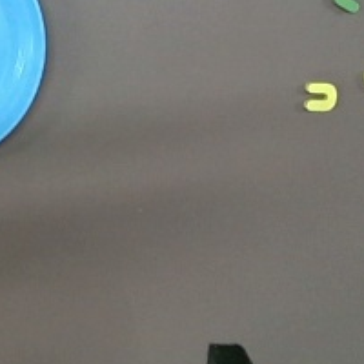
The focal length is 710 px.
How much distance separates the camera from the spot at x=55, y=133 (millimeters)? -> About 575 millimeters from the camera.
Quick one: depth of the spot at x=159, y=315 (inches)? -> Around 25.1 inches.
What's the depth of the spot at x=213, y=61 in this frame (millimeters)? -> Its depth is about 583 millimeters.
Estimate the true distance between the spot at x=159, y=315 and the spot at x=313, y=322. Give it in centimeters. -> 13.6 centimeters or so.
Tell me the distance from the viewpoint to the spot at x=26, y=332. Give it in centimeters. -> It's about 62.1 centimeters away.
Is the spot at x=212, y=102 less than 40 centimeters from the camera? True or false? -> false
